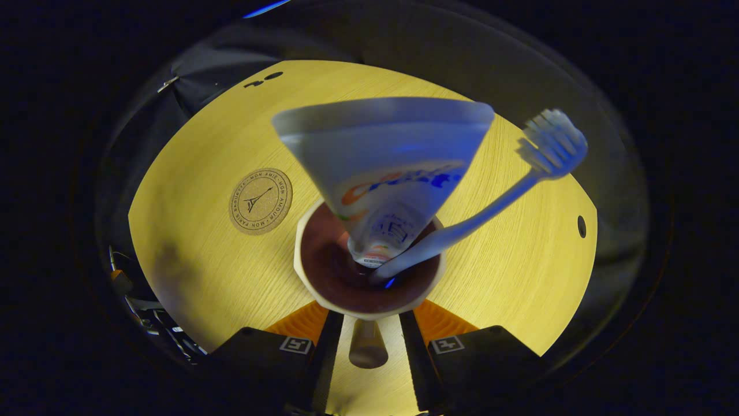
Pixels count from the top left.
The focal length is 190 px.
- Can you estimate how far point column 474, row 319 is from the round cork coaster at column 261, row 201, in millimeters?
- roughly 298 mm
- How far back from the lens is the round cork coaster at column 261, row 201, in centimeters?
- roughly 19.6 cm
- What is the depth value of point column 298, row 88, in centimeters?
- roughly 27.5 cm
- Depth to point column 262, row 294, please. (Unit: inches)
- roughly 6.4 in
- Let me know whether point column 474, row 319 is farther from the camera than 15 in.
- no
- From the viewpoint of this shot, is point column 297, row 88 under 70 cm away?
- yes
